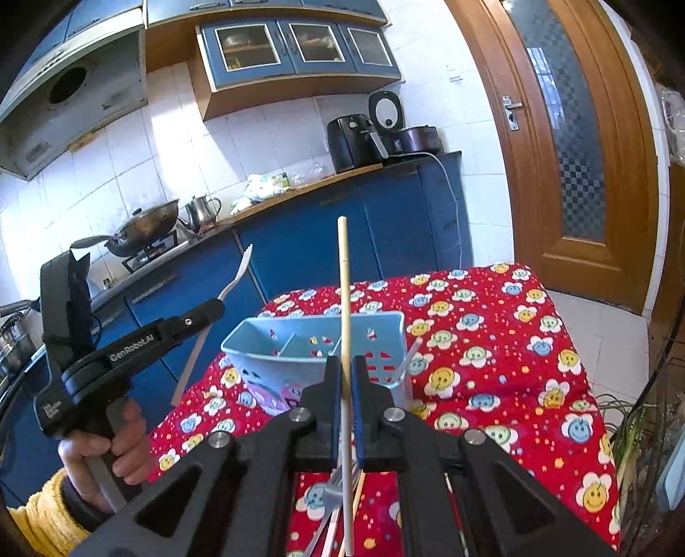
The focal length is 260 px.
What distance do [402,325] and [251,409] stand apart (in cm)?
24.4

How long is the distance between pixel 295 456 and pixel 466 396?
0.248 m

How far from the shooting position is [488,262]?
144.7cm

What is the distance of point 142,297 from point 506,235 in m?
1.657

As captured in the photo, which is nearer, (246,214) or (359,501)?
(359,501)

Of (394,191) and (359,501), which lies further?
(394,191)

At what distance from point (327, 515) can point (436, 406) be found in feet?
0.543

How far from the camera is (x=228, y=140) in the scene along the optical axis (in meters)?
1.067

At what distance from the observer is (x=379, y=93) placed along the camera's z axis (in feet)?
4.037

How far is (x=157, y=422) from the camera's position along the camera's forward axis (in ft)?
1.976

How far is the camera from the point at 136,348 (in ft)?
0.379

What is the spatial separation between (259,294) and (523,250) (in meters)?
1.311

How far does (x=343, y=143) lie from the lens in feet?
3.690

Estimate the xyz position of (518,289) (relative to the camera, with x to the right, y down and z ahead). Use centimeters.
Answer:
(28.7, 1.3, 36.1)

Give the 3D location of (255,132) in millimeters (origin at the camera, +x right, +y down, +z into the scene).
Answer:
(-437, -744, 1132)

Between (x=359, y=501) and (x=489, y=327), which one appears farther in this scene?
(x=489, y=327)

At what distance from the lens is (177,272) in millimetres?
623

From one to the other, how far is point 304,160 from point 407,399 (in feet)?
4.435

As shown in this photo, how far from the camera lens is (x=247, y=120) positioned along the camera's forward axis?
1.096 m

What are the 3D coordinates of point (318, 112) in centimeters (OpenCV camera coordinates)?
(-13.8, -96.0, 129.5)

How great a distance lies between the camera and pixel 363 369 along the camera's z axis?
0.345 feet

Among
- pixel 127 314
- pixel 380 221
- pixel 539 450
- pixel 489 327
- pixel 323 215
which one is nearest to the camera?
pixel 539 450

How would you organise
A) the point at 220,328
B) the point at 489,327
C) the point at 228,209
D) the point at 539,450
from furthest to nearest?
the point at 228,209 > the point at 220,328 > the point at 489,327 > the point at 539,450
